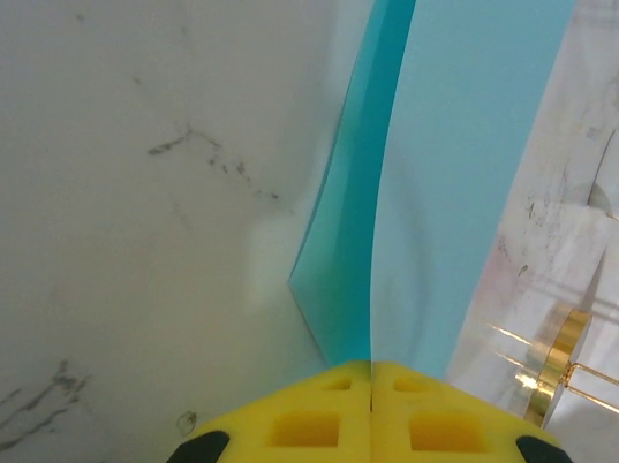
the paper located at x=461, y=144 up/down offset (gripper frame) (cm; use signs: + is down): -4
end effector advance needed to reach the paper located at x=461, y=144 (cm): 5
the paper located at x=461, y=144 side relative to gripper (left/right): right
